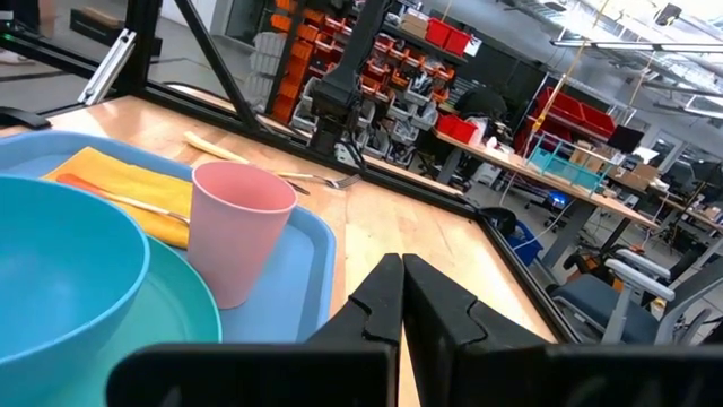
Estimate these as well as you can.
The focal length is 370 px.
[request] If a marble started at the bowl located at [73, 243] and rolled straight toward the left edge of the photo, would it cross the photo's centre line?
[reply] no
[request] Is the cup's pixel x-coordinate less than half the image width?
[reply] yes
[request] Looking at this photo directly, which side of the picture is the bowl located at [73, 243] on, right or left?
[reply] left
[request] Which way should the gripper drift, left or right, to steer clear of the cup?
[reply] right
